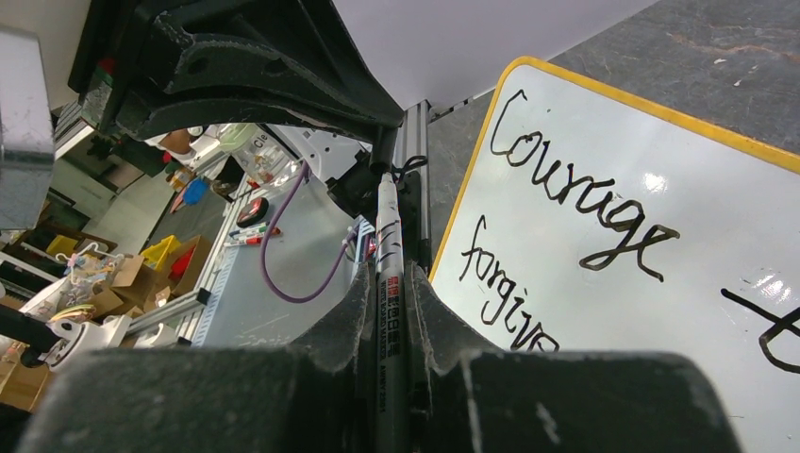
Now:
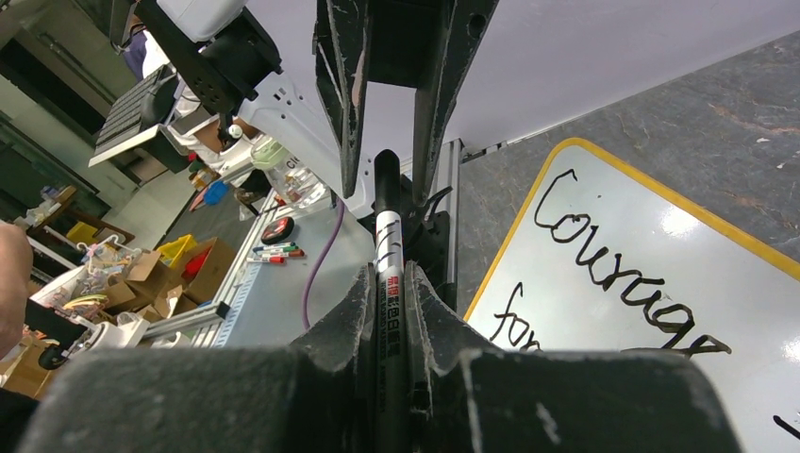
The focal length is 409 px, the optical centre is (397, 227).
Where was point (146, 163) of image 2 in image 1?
[121, 170]
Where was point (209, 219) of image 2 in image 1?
[192, 219]
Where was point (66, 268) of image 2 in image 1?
[48, 282]
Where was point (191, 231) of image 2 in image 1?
[173, 232]
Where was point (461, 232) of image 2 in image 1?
[432, 191]
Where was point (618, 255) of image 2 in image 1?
[570, 165]
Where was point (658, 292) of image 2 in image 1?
[609, 193]
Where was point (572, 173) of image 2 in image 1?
[521, 93]
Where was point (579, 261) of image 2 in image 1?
[535, 180]
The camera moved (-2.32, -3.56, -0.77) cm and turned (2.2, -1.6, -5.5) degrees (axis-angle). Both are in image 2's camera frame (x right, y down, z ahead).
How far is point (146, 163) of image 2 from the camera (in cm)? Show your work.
In image 1: (121, 170)
Lens distortion: small
Without the rotation = (121, 170) rotated by (-2.2, 1.6, 5.5) degrees = (145, 162)
Parallax in x = 145 - 146 = -1 px, too small to triangulate
Estimated depth ≈ 559.8 cm
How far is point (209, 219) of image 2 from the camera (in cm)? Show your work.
In image 1: (192, 219)
Lens distortion: small
Without the rotation = (192, 219) rotated by (-2.2, 1.6, 5.5) degrees = (207, 216)
Parallax in y = 216 - 219 = -3 px, too small to triangulate
Estimated depth ≈ 386.4 cm
